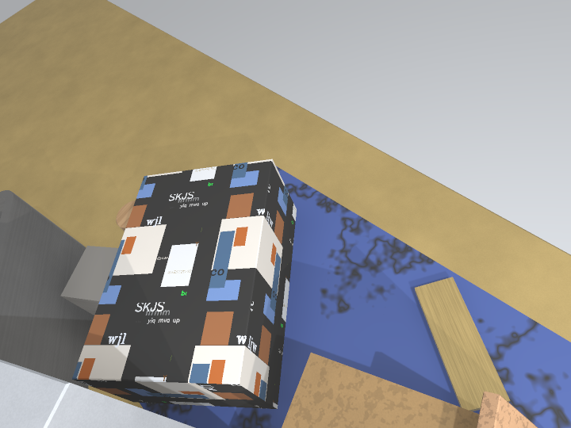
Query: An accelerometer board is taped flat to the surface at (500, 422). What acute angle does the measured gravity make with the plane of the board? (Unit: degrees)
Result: roughly 29°
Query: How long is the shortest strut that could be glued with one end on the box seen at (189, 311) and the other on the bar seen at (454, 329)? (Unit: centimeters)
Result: roughly 10.3 cm
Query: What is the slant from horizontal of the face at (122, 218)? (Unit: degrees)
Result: roughly 0°
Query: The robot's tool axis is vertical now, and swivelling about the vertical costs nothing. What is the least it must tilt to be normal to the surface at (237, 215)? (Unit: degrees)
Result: roughly 0°
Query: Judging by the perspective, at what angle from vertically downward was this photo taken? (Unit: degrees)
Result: roughly 39°
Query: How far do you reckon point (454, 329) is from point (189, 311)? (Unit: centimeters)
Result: roughly 18.6 cm
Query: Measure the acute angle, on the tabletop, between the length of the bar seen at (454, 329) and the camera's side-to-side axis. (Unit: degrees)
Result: roughly 80°
